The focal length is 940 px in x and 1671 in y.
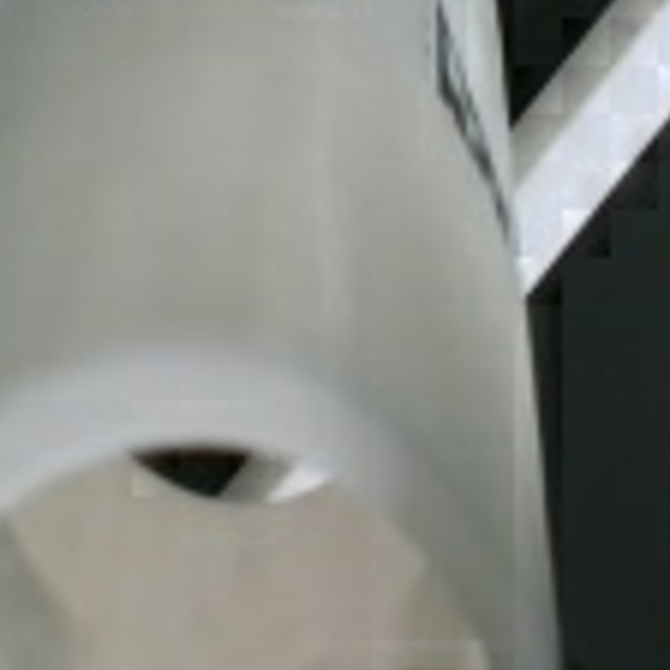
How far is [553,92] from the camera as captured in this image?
12.74 inches

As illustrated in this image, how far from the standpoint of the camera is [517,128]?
33.2cm

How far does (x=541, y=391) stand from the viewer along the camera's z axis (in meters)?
0.360

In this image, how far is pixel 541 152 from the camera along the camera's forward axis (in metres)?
0.309

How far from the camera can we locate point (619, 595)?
381 millimetres

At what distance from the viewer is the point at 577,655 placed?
386 millimetres

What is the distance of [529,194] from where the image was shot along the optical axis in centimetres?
31.0

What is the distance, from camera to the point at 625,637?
0.386 metres
